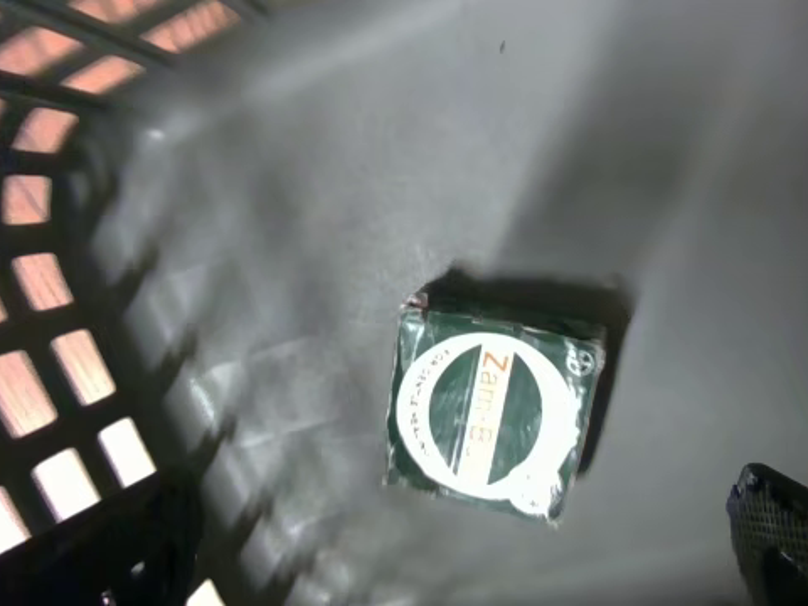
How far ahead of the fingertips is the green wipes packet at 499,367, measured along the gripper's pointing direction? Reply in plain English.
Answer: The green wipes packet at 499,367 lies ahead of the gripper tips, along the gripper axis, by 6.7 centimeters.
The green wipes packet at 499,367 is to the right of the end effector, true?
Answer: yes
